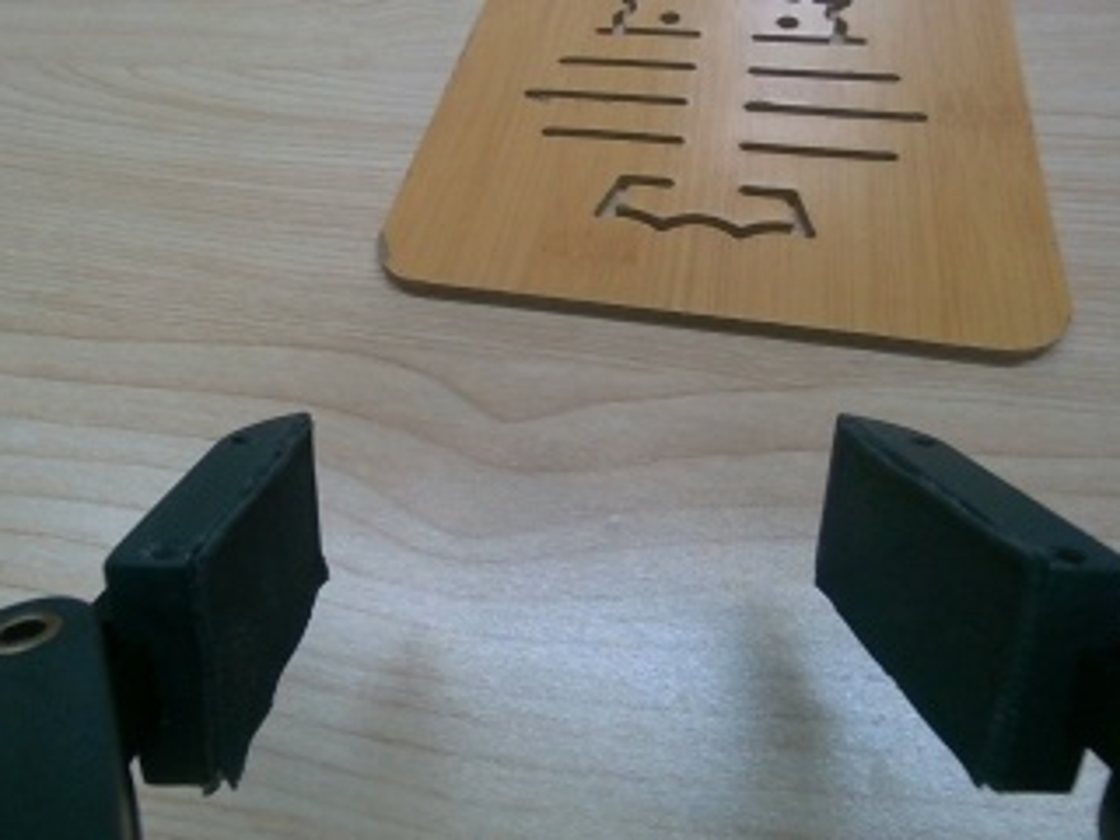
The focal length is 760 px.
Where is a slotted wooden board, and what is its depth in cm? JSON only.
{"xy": [754, 162], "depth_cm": 17.5}
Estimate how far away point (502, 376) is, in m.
0.15
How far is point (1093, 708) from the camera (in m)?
0.07
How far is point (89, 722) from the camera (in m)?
0.05
